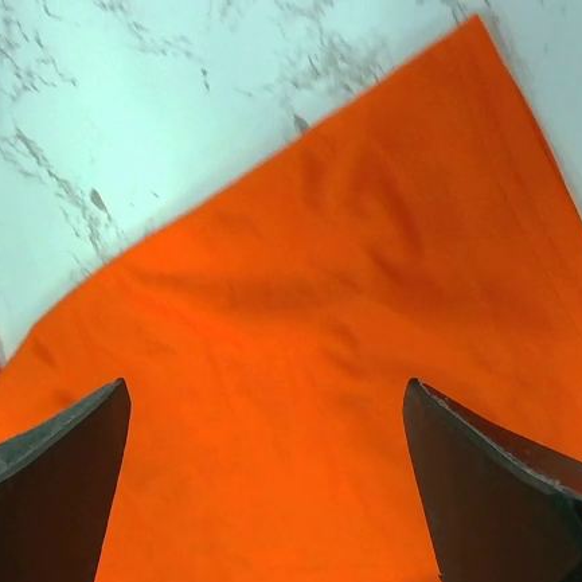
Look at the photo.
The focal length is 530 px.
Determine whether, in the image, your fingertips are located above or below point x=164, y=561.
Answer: Above.
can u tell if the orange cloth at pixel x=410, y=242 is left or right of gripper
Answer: Right.
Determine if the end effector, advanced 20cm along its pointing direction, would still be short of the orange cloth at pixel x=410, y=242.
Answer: No.
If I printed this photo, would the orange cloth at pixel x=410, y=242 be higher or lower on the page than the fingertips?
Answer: Higher.
